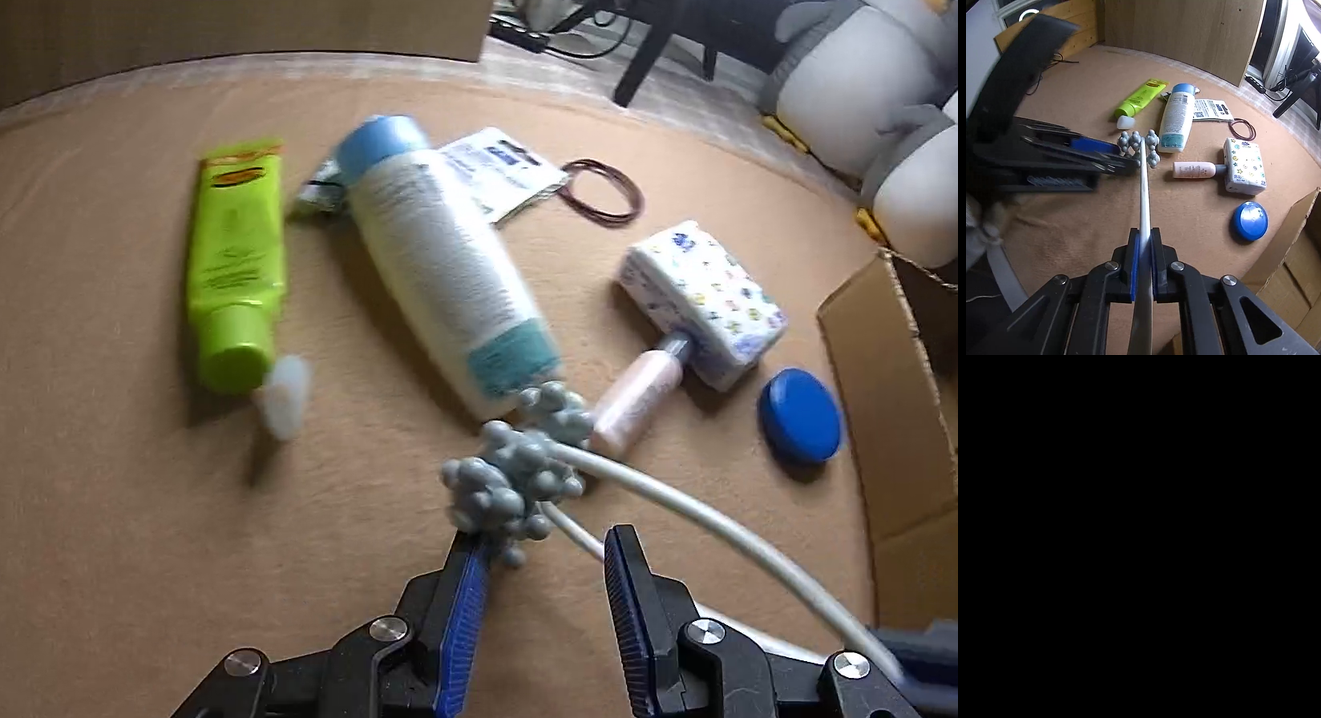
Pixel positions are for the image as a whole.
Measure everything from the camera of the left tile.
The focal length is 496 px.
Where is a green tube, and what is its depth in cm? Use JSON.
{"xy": [237, 261], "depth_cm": 16.3}
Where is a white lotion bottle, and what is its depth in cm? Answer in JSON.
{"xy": [449, 269], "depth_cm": 17.2}
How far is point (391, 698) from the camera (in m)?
0.07
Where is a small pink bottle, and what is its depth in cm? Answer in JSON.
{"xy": [637, 398], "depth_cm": 18.3}
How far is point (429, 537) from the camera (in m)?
0.16
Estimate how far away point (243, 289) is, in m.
0.15
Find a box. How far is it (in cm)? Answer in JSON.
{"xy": [921, 422], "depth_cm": 18.6}
